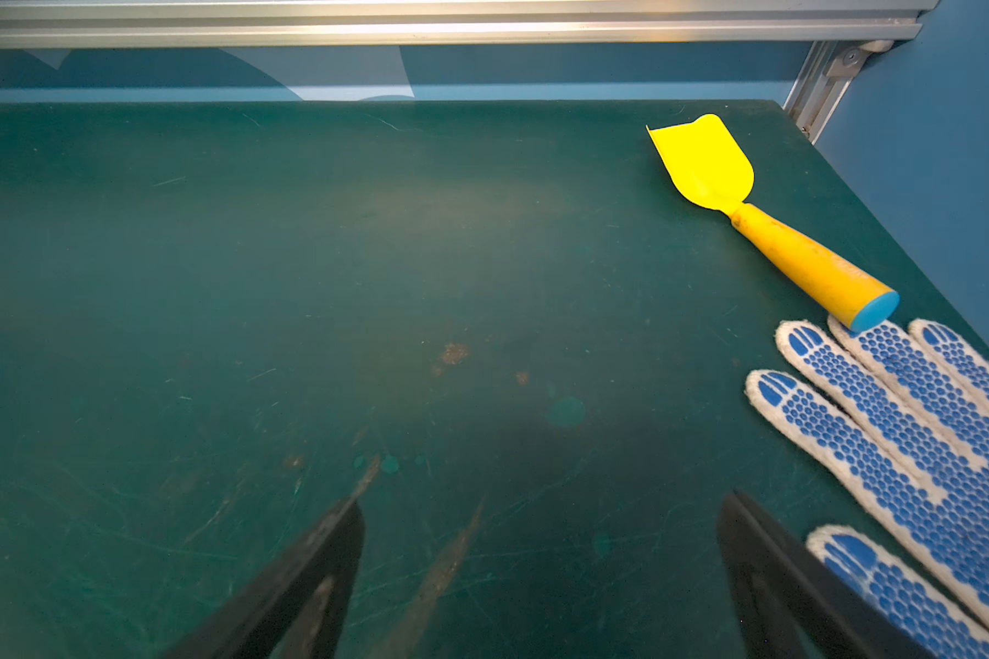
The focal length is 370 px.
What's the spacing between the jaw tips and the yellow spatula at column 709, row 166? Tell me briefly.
The yellow spatula at column 709, row 166 sits 11.3 in from the gripper's fingertips.
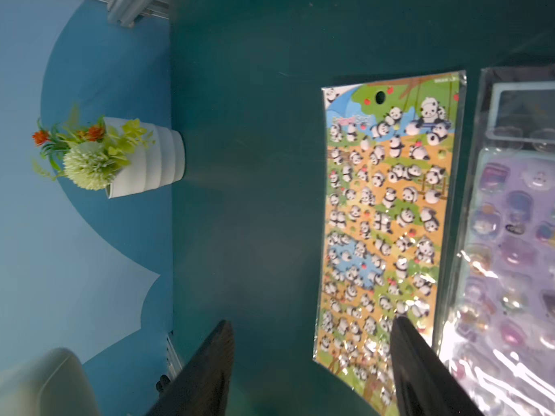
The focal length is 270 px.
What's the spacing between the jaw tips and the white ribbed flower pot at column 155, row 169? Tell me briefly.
The white ribbed flower pot at column 155, row 169 sits 17.7 in from the gripper's fingertips.
